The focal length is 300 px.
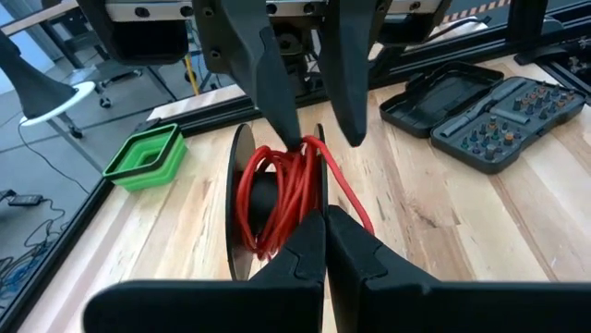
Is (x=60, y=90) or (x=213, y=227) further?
(x=60, y=90)

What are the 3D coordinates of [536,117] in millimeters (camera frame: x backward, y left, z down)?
(-340, -274, -60)

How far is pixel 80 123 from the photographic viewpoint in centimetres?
311.5

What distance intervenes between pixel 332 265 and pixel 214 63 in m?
0.119

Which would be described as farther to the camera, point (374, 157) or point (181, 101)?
point (181, 101)

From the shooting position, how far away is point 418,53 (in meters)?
0.526

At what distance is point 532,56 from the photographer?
1.444ft

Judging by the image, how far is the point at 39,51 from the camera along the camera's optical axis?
3.495m

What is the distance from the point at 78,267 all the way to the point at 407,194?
0.464 metres

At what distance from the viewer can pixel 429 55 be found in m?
0.520

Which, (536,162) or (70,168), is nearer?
(536,162)

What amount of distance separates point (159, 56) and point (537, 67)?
513 mm

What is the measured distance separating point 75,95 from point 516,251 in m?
1.933

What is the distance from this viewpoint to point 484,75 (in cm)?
43.5

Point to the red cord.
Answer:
[287, 189]

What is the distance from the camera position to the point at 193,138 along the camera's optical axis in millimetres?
608

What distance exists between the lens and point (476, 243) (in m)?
0.275

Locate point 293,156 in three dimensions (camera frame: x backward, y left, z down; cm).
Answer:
(-12.0, 0.2, -0.5)
